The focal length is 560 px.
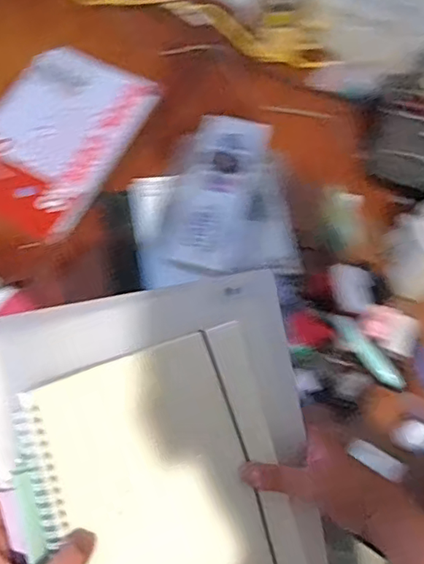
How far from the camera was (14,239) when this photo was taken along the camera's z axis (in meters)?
0.860

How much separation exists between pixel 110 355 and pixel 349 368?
0.469 meters

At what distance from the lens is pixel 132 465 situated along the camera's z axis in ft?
1.336

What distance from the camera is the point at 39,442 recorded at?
374 mm

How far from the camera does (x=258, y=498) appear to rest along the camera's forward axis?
44.1 centimetres

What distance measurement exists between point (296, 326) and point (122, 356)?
45.2cm

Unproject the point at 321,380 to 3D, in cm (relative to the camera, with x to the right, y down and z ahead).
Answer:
(15.0, 13.5, 77.9)

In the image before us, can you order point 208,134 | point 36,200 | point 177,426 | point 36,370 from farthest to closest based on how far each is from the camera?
point 36,200, point 208,134, point 177,426, point 36,370

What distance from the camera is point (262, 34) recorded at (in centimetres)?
96.7

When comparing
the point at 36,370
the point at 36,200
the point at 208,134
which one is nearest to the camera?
the point at 36,370

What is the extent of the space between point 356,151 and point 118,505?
713mm

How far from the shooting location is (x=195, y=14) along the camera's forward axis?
102.0 centimetres

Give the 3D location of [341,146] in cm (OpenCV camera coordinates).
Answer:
(21.4, -22.5, 93.8)

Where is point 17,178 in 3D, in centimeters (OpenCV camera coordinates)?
(-32.0, -16.9, 89.3)

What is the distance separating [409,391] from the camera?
0.803m

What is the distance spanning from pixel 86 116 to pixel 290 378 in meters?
0.666

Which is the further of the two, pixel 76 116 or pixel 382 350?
pixel 76 116

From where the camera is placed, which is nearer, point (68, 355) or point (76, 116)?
point (68, 355)

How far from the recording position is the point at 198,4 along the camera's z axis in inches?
40.01

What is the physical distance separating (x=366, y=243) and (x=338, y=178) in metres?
0.170

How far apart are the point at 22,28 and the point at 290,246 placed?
2.205 feet

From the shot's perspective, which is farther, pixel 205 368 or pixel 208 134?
pixel 208 134

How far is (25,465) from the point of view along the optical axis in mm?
371
